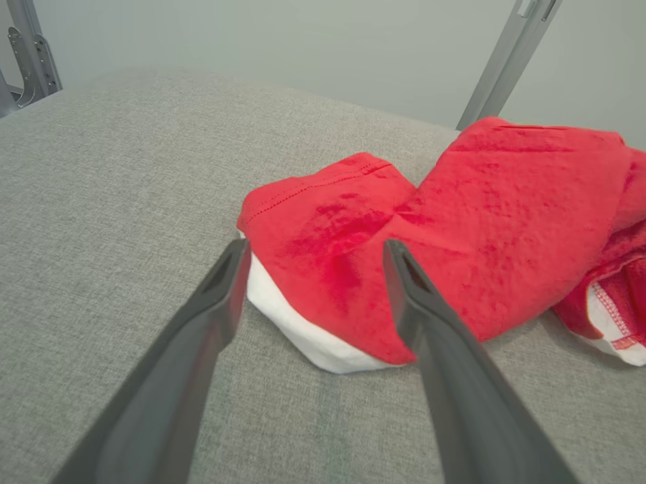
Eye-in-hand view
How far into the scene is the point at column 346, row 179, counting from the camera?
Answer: 215 millimetres
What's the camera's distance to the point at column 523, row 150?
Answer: 208 millimetres
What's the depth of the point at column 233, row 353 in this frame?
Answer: 153 millimetres
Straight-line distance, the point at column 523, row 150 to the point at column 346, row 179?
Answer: 111 millimetres
